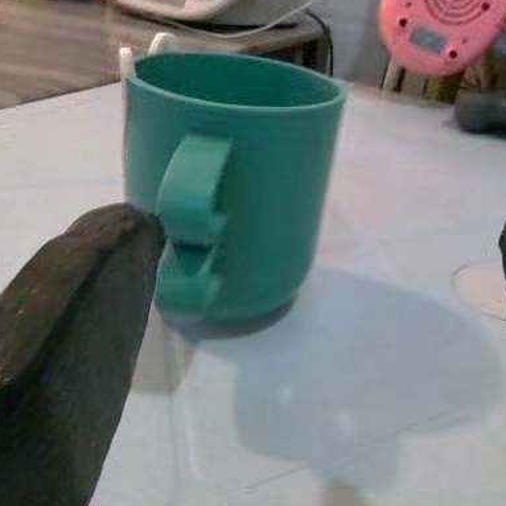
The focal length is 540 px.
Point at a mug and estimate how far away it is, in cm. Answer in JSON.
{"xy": [234, 180], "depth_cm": 17.0}
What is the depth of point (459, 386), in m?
0.206
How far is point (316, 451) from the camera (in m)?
0.171
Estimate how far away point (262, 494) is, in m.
0.155
